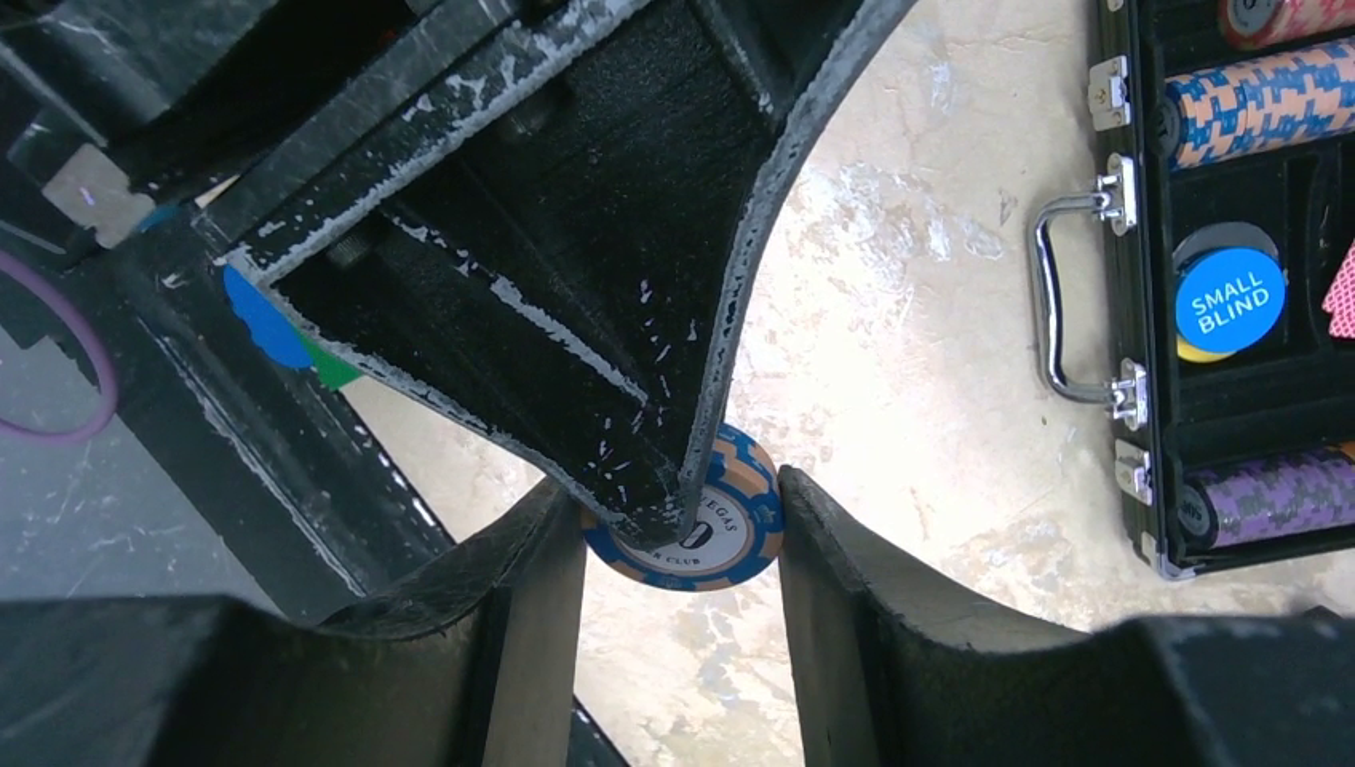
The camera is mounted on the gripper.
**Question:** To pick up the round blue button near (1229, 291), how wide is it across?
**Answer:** roughly 0.050 m

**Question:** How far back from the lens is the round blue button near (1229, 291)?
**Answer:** roughly 0.323 m

